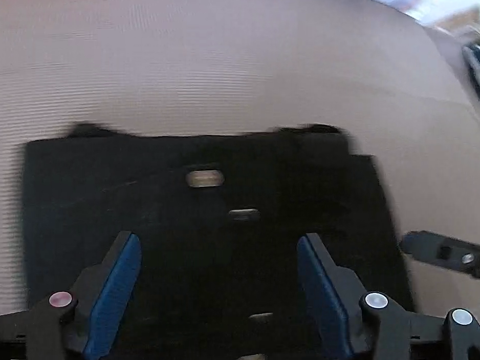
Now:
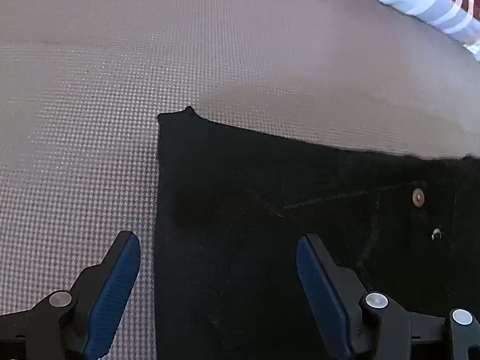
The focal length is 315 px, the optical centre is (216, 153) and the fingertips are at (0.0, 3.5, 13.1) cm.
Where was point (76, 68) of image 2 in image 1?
[13, 93]
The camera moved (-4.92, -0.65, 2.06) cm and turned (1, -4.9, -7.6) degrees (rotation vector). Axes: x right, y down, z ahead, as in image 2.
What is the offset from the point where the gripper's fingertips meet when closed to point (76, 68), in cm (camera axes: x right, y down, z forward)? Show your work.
In image 1: (13, 93)
Lens distortion: too large to triangulate
Estimated depth ≈ 21.7 cm
Right of the camera ≈ -10.7 cm
Down from the camera ≈ -6.5 cm
From the fingertips = (right, down, depth) - fingertips = (-10.7, -6.5, 21.7) - (0.0, 3.5, 13.1) = (-10.7, -10.0, 8.6) cm
Is that point where the fingertips would close? no
